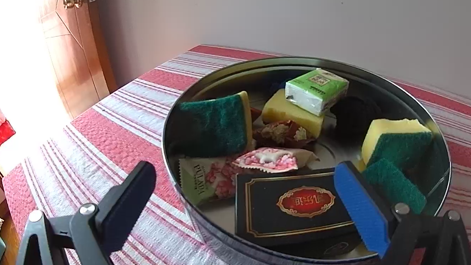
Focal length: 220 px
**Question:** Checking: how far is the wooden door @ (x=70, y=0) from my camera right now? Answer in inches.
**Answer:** 18.8 inches, roughly.

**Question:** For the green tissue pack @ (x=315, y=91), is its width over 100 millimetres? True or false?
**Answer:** false

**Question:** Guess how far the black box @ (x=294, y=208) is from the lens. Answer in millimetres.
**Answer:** About 112 millimetres.

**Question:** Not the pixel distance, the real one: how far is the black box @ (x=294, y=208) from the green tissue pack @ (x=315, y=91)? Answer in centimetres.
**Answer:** Roughly 13.0 centimetres.

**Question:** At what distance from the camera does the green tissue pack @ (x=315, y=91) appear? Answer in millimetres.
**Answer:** Approximately 211 millimetres.

